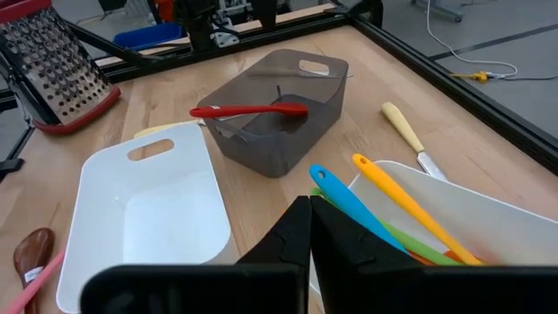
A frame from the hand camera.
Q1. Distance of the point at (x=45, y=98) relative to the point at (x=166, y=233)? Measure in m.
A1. 0.364

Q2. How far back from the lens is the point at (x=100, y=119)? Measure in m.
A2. 0.550

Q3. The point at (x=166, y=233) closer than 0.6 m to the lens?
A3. yes

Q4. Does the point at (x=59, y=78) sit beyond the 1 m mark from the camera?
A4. no

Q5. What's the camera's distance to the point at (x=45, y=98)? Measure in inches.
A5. 19.0

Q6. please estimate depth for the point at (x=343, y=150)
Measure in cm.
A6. 39.6

